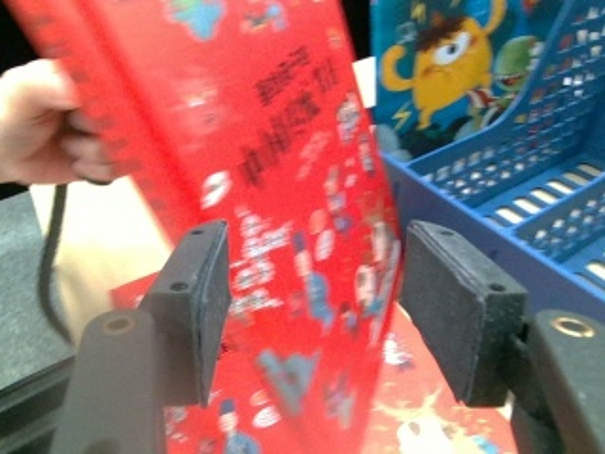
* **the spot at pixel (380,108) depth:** 13.4 inches
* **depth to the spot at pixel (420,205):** 11.1 inches
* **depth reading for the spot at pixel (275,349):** 6.4 inches
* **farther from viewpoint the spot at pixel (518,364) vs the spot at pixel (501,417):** the spot at pixel (501,417)
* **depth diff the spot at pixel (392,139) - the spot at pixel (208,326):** 11.1 inches
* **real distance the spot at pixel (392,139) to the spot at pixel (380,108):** 1.3 inches
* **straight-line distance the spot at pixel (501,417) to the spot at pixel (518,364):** 7.2 inches
